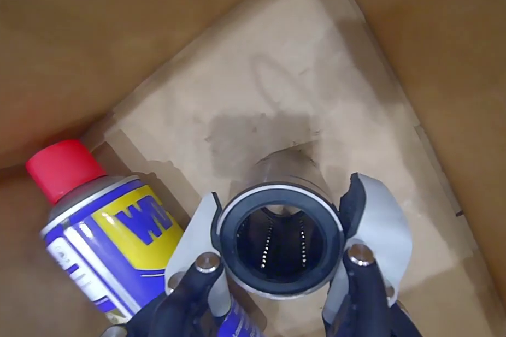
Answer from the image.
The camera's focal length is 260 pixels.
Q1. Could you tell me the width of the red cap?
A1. 1.2 inches

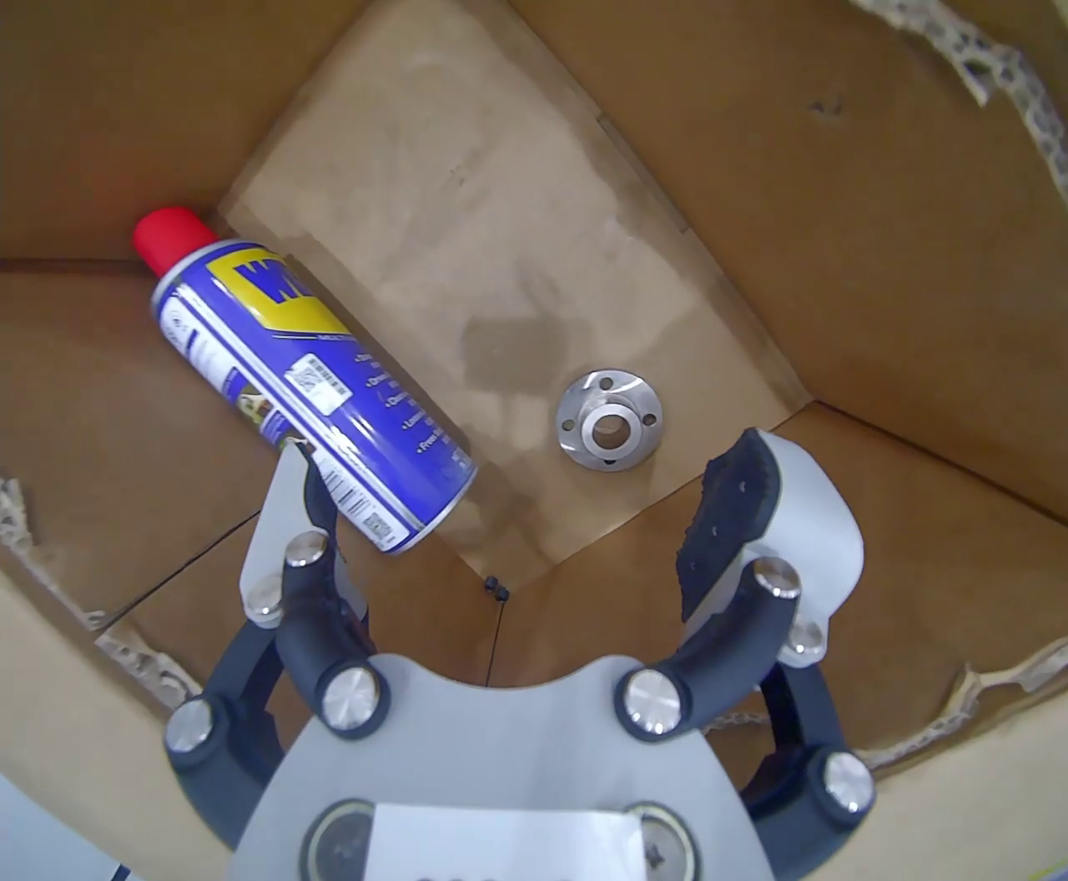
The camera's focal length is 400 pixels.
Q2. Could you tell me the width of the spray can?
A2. 2.3 inches

